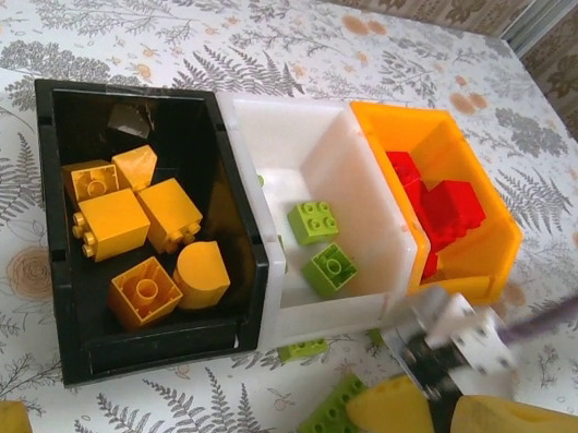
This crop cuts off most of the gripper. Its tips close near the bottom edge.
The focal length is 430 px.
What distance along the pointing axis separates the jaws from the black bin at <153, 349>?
The black bin at <153, 349>: 13.3 centimetres.
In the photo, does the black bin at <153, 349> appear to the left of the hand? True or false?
True
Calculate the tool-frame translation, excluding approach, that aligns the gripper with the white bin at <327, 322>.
Move the gripper 6.4 centimetres right and 9.7 centimetres down.
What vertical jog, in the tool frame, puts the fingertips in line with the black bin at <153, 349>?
Shift 8.3 centimetres down.
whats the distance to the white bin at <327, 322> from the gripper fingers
Around 21.6 centimetres to the white bin at <327, 322>.
